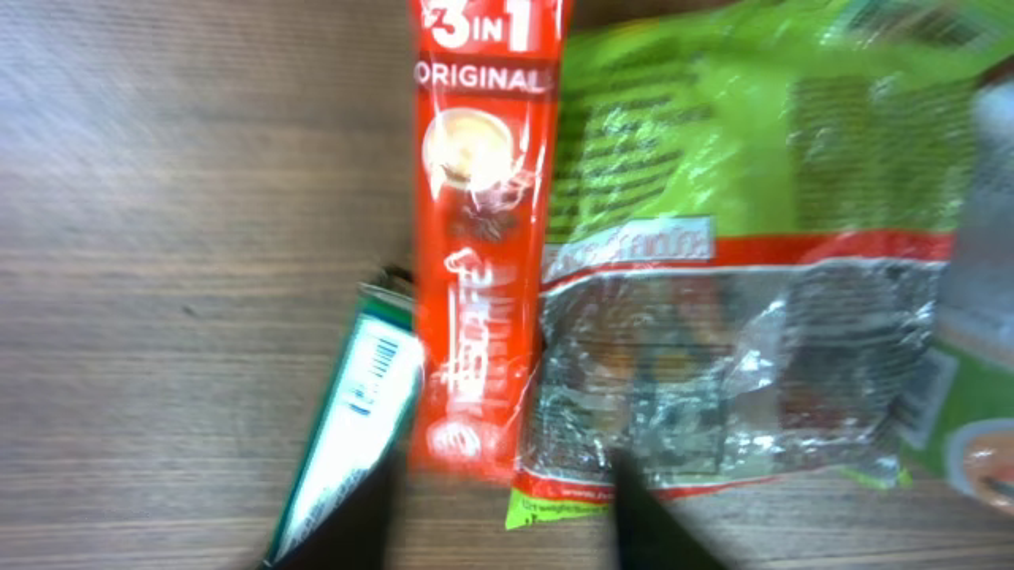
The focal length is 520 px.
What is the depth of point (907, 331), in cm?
14.4
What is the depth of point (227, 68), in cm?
14.6
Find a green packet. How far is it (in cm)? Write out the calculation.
Position in the image: (365, 420)
Opposite edges: (318, 415), (396, 443)
Size in pixels = √((396 − 318)² + (443 − 415)²) = 83 px
Real size ≈ 2.3 cm
Distance = focal length × real size ÷ size in pixels = 520 × 2.3 ÷ 83 = 14.4 cm
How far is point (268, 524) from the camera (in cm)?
18.5
